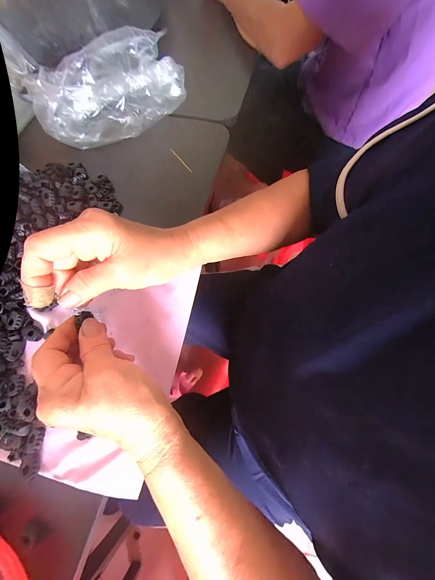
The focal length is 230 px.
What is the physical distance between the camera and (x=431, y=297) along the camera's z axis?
0.230 metres

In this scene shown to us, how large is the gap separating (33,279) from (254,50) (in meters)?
0.553

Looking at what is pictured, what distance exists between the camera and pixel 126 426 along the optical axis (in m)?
0.175

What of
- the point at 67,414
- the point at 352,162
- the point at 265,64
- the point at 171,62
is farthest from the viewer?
the point at 265,64

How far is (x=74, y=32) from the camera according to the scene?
0.383 meters

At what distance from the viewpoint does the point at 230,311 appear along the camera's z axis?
1.489ft

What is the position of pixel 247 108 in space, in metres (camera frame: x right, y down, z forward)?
(0.075, -0.459, 0.593)

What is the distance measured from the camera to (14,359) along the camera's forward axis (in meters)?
0.260

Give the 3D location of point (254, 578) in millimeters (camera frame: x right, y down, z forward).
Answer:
(26, 205, 167)

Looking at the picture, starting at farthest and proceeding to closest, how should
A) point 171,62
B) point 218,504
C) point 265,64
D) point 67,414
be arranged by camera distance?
point 265,64, point 171,62, point 218,504, point 67,414

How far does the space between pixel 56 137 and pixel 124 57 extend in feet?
0.537

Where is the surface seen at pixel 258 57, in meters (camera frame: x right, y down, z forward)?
(0.078, -0.444, 0.447)

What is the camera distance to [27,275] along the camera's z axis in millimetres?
170

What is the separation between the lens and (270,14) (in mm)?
374

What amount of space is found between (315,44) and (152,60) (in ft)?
0.946

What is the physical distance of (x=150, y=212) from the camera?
62.8cm

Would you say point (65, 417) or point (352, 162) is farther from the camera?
point (352, 162)

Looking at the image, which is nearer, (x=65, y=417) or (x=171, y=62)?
(x=65, y=417)

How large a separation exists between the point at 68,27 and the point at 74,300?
1.585 ft

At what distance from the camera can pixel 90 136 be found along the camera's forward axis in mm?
372

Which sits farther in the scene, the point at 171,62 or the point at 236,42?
the point at 236,42

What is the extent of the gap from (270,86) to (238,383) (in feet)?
2.052

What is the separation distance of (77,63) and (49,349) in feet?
1.406
